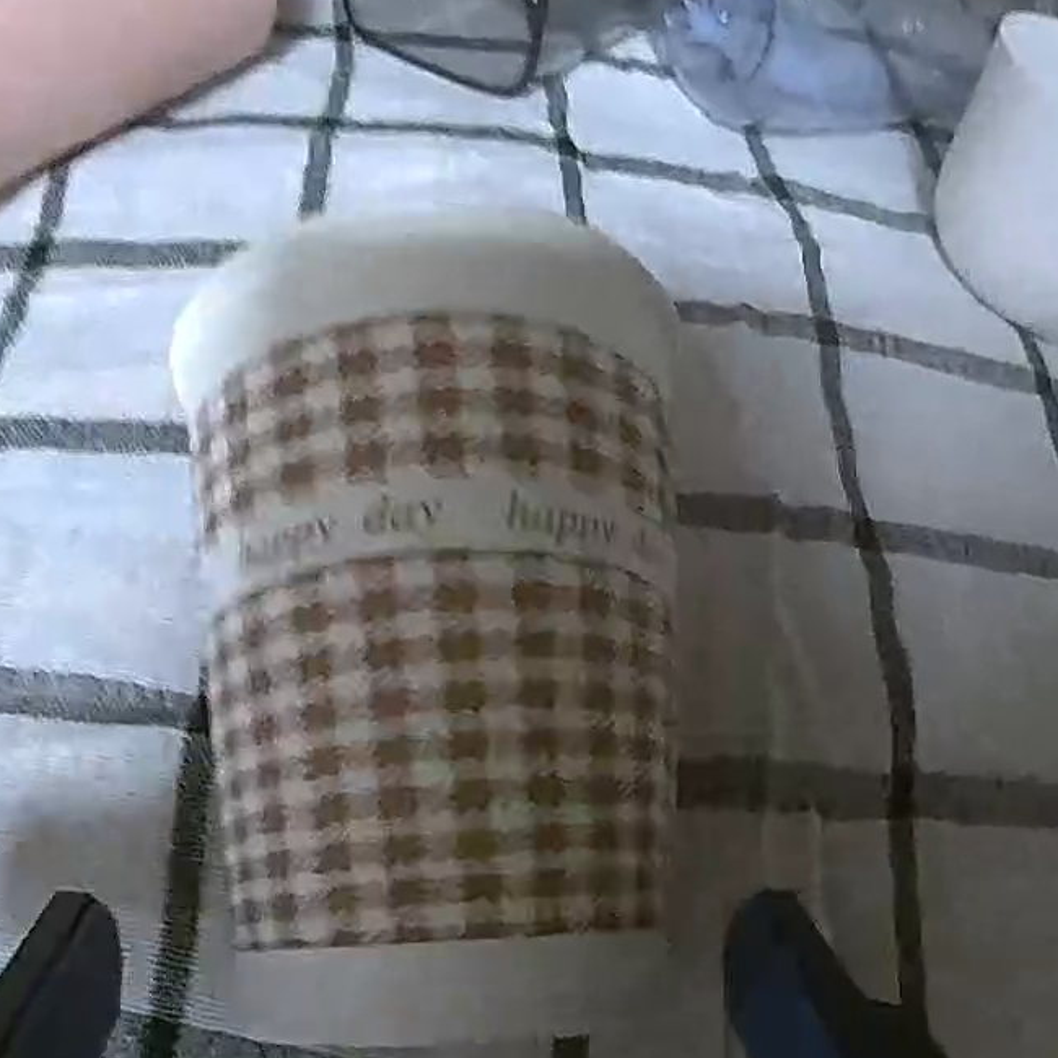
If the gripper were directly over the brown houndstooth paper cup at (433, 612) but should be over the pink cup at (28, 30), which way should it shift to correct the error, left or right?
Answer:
left
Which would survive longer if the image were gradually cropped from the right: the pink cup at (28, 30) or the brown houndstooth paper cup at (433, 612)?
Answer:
the pink cup
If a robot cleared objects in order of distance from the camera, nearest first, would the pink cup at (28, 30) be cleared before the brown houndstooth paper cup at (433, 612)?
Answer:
no
